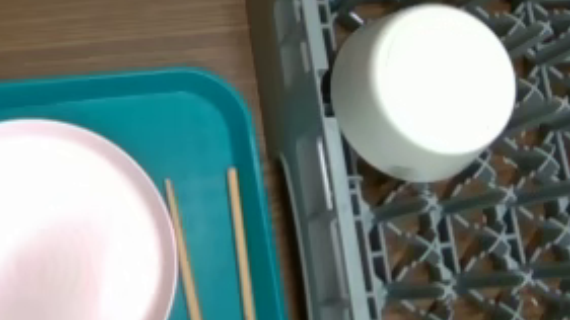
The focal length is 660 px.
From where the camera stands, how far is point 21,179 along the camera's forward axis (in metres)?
0.424

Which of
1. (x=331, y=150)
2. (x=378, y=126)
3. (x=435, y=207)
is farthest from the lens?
(x=435, y=207)

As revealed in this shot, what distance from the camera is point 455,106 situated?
0.413 m

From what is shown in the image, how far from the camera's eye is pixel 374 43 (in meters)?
0.407

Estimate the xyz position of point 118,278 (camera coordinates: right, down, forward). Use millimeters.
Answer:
(-110, 78, 428)

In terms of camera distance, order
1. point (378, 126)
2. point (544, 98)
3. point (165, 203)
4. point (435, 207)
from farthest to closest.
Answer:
point (544, 98), point (435, 207), point (165, 203), point (378, 126)

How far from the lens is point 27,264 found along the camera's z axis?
0.415 metres

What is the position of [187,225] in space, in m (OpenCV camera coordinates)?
(-0.067, 0.045, 0.448)

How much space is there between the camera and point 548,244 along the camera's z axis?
50.0 cm

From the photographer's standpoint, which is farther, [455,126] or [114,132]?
[114,132]

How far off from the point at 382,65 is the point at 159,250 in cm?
18.6

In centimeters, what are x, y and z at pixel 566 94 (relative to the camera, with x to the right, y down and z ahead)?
(21.8, -5.2, 53.3)

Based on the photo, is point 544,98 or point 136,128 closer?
point 136,128

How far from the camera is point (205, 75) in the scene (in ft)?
1.509

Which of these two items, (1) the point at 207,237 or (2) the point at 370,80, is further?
(1) the point at 207,237

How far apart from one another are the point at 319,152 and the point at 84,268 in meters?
0.171

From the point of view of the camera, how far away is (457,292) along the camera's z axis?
479 mm

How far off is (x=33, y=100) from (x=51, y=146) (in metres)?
0.036

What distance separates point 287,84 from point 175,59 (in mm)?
91

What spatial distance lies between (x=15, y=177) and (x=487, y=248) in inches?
13.16

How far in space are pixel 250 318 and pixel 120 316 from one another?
0.282 feet

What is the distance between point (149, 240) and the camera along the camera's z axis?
0.436 metres

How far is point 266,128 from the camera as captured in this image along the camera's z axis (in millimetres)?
474
